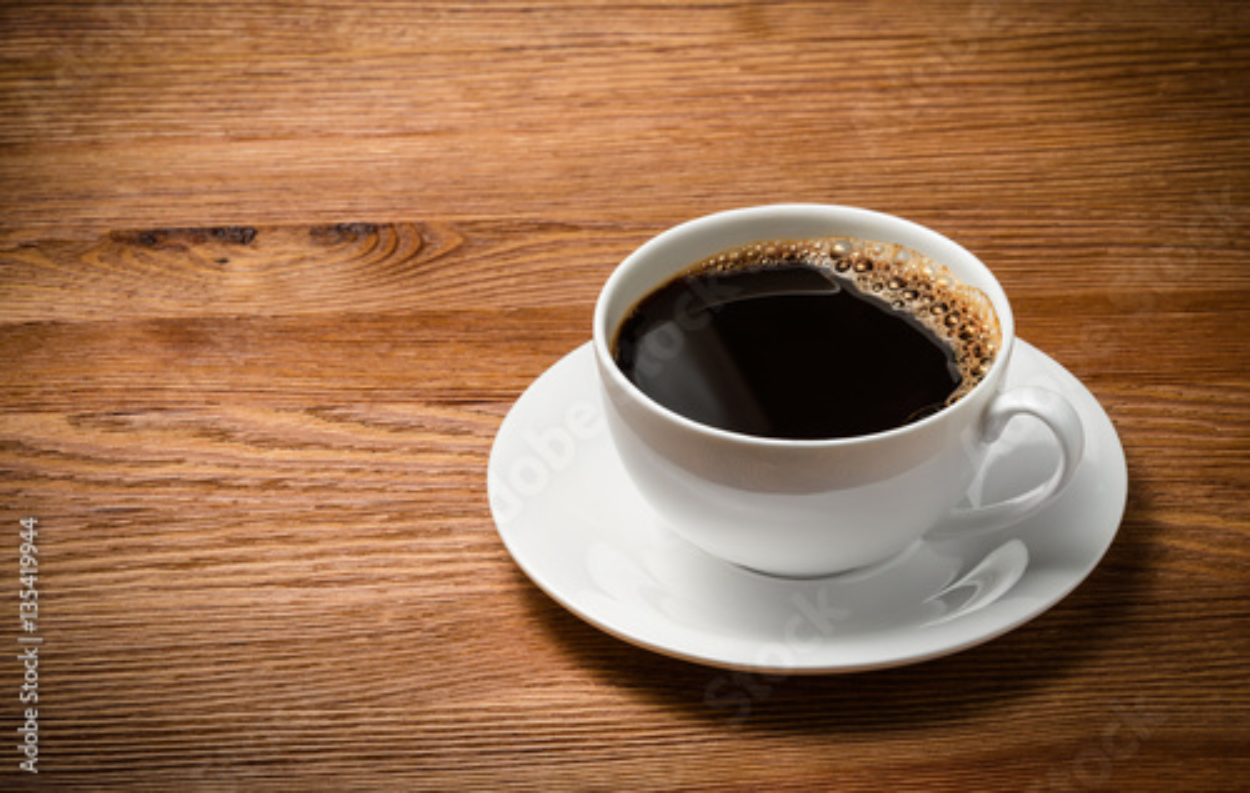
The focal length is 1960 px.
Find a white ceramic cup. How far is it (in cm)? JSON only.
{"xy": [818, 476], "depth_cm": 41.3}
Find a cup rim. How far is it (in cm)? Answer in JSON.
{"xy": [793, 208], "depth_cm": 48.3}
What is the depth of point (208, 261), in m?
0.591
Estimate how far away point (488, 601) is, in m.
0.462
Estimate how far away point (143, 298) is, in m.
0.574
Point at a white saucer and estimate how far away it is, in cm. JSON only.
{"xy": [763, 611], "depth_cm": 43.9}
